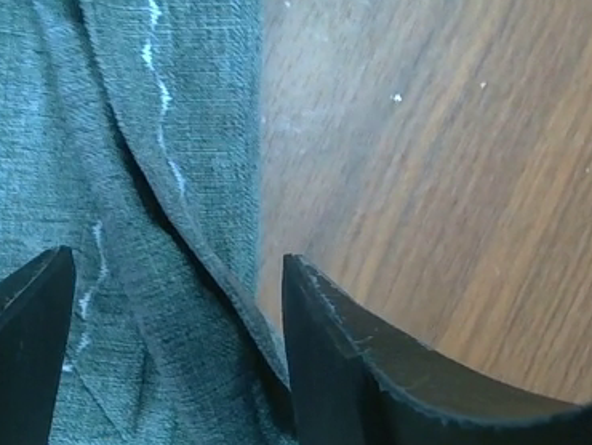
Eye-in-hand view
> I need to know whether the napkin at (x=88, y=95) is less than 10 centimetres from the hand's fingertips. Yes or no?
Yes.
